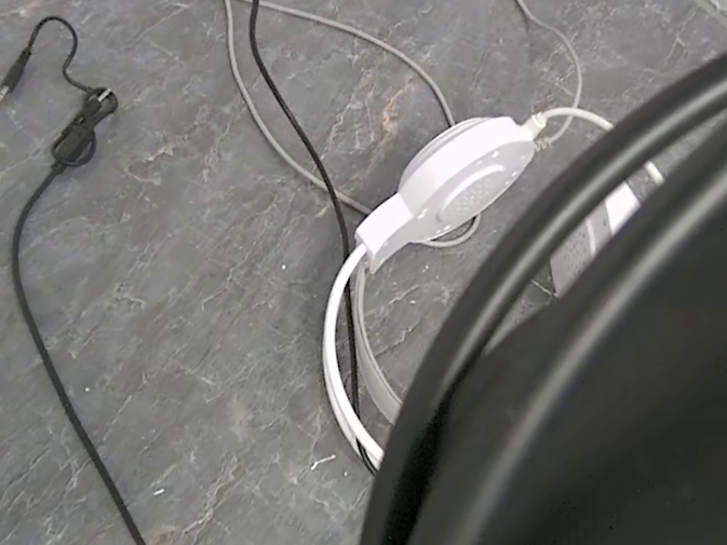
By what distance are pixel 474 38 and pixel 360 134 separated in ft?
0.48

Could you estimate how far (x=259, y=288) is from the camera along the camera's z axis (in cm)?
47.2

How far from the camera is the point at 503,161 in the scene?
0.45m

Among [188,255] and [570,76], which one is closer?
[188,255]

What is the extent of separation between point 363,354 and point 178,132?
8.03 inches

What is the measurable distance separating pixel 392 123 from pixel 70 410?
29.1 centimetres

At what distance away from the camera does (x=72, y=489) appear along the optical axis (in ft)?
1.32

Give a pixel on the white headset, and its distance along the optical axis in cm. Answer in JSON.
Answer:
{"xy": [461, 177], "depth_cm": 43.4}

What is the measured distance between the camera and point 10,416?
0.42m

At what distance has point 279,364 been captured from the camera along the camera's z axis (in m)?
0.45

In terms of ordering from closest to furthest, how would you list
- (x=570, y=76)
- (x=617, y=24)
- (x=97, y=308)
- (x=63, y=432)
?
(x=63, y=432) → (x=97, y=308) → (x=570, y=76) → (x=617, y=24)

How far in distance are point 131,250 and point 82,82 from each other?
14.1 cm

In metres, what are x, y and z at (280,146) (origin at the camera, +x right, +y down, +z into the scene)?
(-0.060, -0.087, 0.525)

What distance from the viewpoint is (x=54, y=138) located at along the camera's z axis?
0.50 metres

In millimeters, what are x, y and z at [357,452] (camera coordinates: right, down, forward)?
(-3, 99, 431)

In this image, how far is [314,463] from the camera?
42.6cm

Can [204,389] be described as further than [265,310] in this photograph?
No

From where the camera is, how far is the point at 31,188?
1.584 ft
